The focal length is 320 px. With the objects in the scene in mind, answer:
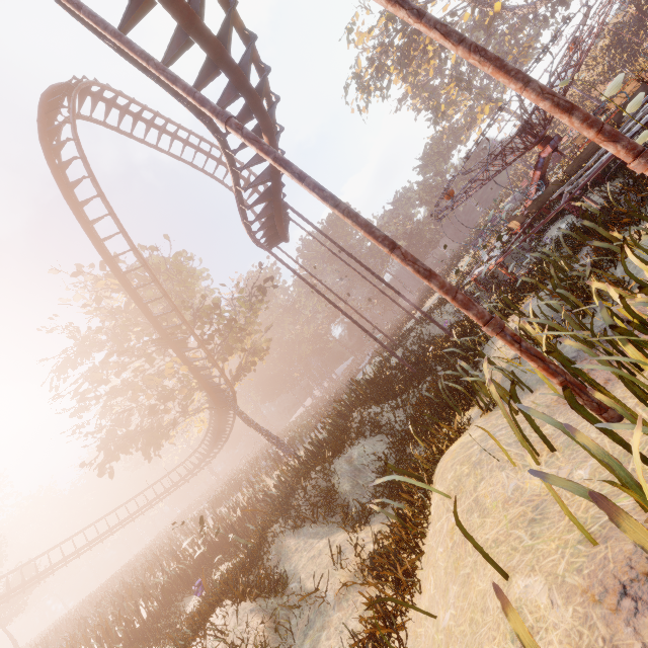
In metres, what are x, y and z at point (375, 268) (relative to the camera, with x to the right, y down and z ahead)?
(11.06, -11.93, 70.06)

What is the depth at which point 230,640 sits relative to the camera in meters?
5.93

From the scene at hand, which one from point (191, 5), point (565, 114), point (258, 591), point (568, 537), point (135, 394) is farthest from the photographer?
point (135, 394)

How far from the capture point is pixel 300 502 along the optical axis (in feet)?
31.4

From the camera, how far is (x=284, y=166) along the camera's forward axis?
12.6ft

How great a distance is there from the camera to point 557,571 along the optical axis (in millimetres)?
2205

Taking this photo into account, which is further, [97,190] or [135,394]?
[135,394]

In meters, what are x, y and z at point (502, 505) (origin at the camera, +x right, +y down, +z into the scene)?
(1.90, 1.94, 3.45)

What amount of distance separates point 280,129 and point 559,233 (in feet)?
33.3

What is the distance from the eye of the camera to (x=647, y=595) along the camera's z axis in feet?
5.44

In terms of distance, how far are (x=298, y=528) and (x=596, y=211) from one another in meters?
11.1

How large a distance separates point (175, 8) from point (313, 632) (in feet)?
35.1

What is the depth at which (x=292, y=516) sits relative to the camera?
9.16m

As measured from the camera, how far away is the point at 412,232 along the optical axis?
191ft

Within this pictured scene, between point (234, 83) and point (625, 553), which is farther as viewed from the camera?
point (234, 83)

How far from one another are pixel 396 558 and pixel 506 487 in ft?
8.22

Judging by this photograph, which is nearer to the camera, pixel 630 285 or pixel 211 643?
pixel 630 285

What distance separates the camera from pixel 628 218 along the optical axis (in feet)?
21.8

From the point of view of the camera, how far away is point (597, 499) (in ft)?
3.76

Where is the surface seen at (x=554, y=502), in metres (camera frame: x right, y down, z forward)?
(2.04, 1.58, 2.87)

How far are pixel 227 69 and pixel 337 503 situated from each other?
34.9ft

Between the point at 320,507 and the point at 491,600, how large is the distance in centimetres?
746

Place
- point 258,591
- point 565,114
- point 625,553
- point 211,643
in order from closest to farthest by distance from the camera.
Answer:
point 625,553
point 565,114
point 211,643
point 258,591
